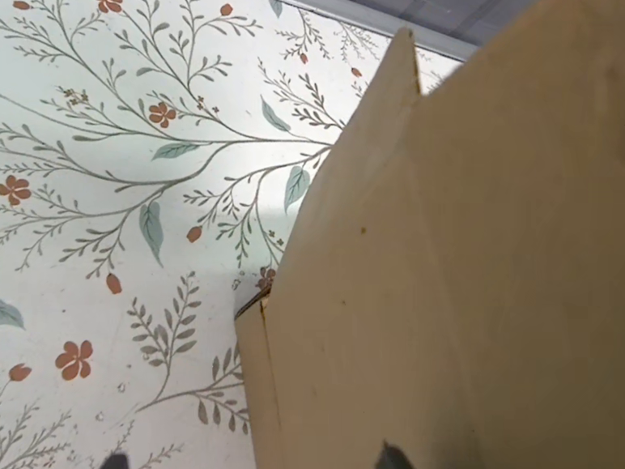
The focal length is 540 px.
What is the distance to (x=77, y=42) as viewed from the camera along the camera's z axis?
0.938ft

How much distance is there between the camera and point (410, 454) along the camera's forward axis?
0.410 ft

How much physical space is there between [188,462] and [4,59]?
210mm

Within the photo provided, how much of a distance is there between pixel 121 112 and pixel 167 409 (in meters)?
0.147

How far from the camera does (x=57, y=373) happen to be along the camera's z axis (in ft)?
0.783

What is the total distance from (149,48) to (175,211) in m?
0.097

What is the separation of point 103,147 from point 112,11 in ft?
0.278

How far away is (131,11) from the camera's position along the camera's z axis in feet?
1.017

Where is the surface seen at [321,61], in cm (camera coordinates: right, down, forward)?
(0.4, -11.6, 37.8)

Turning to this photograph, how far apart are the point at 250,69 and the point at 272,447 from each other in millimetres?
210

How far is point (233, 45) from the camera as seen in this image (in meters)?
0.343

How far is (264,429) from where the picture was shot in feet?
0.858

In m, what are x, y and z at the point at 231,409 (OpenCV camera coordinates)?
(-0.042, 0.079, 0.276)

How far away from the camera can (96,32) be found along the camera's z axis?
294 millimetres

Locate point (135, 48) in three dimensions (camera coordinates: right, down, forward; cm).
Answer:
(-10.6, -10.4, 30.4)

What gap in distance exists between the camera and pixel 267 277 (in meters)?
0.308

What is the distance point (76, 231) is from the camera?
25.9 cm
